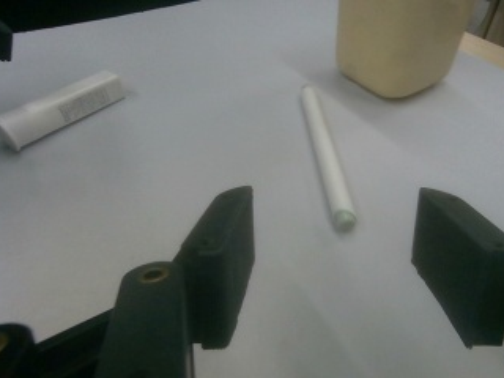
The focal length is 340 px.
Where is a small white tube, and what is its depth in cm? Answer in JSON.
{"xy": [22, 125], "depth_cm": 23.1}
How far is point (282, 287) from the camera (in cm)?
17.0
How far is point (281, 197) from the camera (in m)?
0.211
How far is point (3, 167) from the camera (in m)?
0.226
